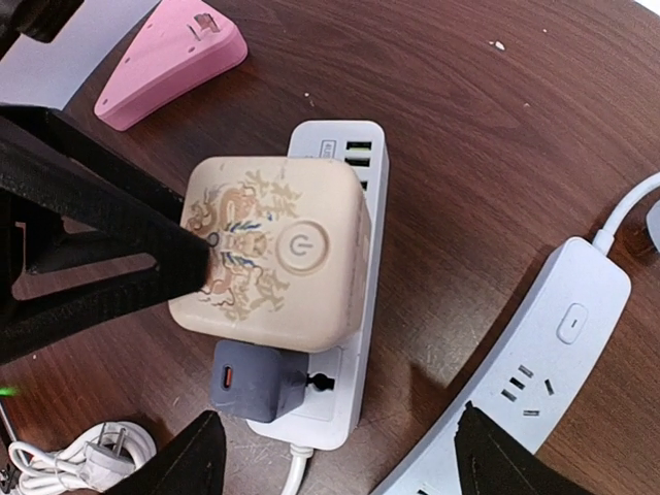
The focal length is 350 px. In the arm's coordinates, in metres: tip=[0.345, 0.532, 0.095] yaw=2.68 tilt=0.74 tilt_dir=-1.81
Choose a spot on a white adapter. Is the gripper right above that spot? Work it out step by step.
White adapter: pixel (326, 418)
Where the gripper would land: (371, 397)
Offset right in the image ≈ -0.016 m
Offset up in the image ≈ -0.004 m
Image right, in the arm's axes = (cos(yaw), sin(yaw)) = (cos(2.68), sin(2.68)) = (-0.895, 0.445)
Image up, in the arm's axes = (-sin(yaw), cos(yaw)) = (-0.445, -0.895)
Move = offset right · image right + offset up · image up = -0.016 · (-0.895, 0.445) + (-0.004) · (-0.445, -0.895) = (0.016, -0.004) m
Target = tip + move = (0.345, 0.532) + (0.016, -0.004) = (0.361, 0.528) m
Length of the move = √(0.016² + (-0.004)²) = 0.016 m
Lined up (within 0.02 m)? 0.016 < 0.02, so yes
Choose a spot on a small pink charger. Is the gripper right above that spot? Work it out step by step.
Small pink charger: pixel (187, 43)
Where the gripper would land: (371, 397)
Offset right in the image ≈ -0.121 m
Offset up in the image ≈ 0.238 m
Image right, in the arm's axes = (cos(yaw), sin(yaw)) = (cos(2.68), sin(2.68)) = (-0.895, 0.445)
Image up, in the arm's axes = (-sin(yaw), cos(yaw)) = (-0.445, -0.895)
Move = offset right · image right + offset up · image up = -0.121 · (-0.895, 0.445) + 0.238 · (-0.445, -0.895) = (0.002, -0.267) m
Target = tip + move = (0.345, 0.532) + (0.002, -0.267) = (0.347, 0.265) m
Length of the move = √(0.002² + (-0.267)²) = 0.267 m
Lined up (within 0.02 m)? 0.267 ≥ 0.02, so no
